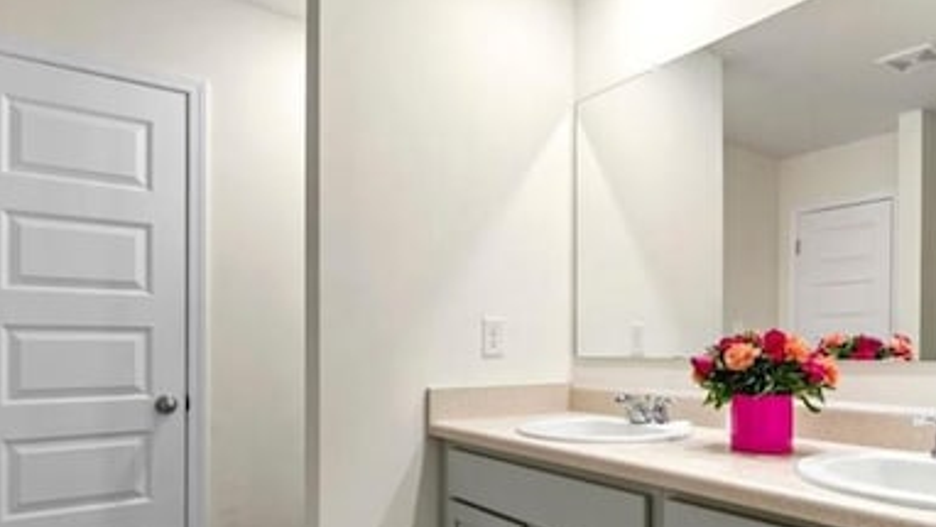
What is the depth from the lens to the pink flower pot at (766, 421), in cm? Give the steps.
Edges: (729, 425), (795, 425)
True span parallel to the image plane ~ 14.3 cm
Span in pixels = 795 - 729 = 66 px
Focal length ~ 660 px
Distance from the camera = focal length * true span / span in pixels = 660 * 14.3 / 66 = 143.0 cm
